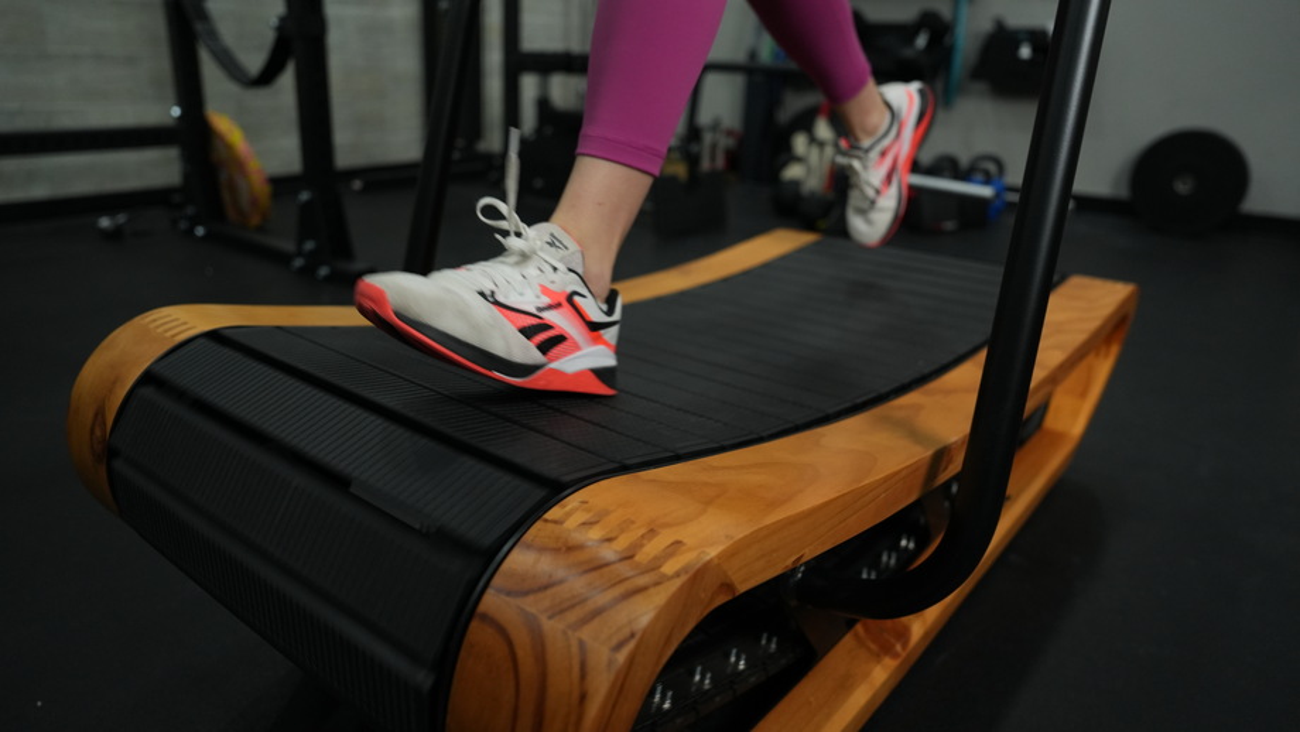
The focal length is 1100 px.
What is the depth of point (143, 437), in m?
1.042
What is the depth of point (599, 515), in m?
0.821
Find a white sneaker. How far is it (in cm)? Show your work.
Pixel: (507, 310)
Endpoints: (358, 284), (618, 329)
Span in pixels = √((618 − 358)² + (329 − 284)²) = 264 px
True span ≈ 24.0 cm
Depth = focal length × true span ÷ span in pixels = 1100 × 24.0 ÷ 264 = 100.0 cm
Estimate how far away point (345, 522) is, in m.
0.864
